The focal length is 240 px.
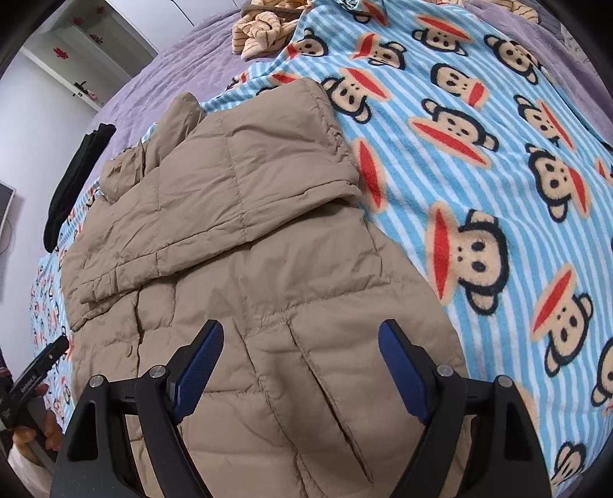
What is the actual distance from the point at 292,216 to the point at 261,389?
12.9cm

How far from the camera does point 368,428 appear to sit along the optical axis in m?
0.125

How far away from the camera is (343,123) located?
0.721 feet

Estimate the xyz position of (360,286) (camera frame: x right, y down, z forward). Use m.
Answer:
(0.041, 0.017, 0.154)

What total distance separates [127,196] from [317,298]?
11.50 inches

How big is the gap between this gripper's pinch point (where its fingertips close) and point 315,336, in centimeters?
3.0

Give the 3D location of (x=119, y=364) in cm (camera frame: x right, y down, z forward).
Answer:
(-20.5, 11.7, 18.9)

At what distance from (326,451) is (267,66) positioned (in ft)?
1.658

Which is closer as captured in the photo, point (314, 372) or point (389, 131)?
point (314, 372)

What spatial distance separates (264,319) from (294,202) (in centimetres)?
9.0

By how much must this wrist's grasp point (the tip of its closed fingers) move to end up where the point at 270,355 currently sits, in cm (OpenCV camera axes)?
(-2.2, 3.1, 2.8)

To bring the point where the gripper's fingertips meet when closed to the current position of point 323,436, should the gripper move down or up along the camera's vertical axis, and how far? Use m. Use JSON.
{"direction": "down", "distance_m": 0.084}

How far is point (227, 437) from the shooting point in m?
0.137

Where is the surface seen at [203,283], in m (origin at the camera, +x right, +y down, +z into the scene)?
(-0.085, 0.020, 0.193)

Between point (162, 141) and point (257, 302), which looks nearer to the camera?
point (257, 302)

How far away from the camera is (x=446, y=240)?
16.0 centimetres

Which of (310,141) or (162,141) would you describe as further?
(162,141)

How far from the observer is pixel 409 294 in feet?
0.472

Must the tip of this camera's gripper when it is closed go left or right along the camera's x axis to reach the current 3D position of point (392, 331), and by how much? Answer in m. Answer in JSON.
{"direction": "right", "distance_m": 0.040}

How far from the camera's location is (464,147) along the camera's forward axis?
0.154 m

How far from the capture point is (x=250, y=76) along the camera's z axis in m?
0.301

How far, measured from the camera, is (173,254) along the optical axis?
0.652 feet

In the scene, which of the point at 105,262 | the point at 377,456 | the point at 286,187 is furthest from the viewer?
the point at 105,262

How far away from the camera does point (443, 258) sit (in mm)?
159

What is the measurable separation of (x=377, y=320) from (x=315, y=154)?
5.67 inches

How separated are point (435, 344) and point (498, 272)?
3.05 inches

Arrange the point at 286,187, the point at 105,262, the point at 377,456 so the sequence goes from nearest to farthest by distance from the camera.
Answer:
the point at 377,456 < the point at 286,187 < the point at 105,262
